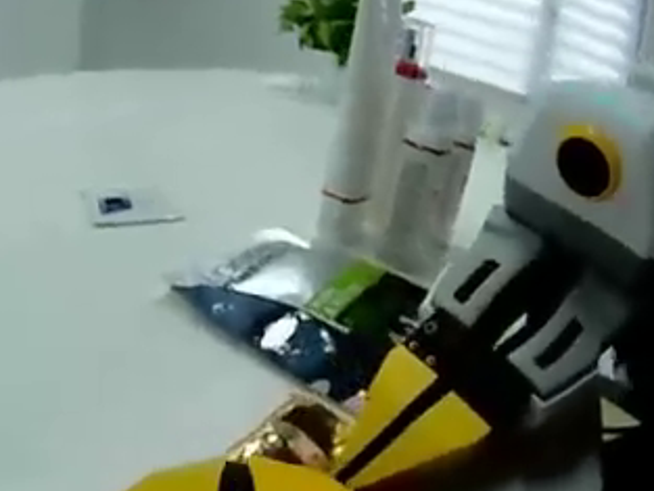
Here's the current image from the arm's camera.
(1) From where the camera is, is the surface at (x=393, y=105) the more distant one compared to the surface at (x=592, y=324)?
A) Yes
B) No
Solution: A
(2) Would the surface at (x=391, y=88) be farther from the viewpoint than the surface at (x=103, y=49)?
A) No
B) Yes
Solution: A
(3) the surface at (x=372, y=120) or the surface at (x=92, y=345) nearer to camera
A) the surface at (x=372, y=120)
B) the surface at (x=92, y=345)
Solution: B
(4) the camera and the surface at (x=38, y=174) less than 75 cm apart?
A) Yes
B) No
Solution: A
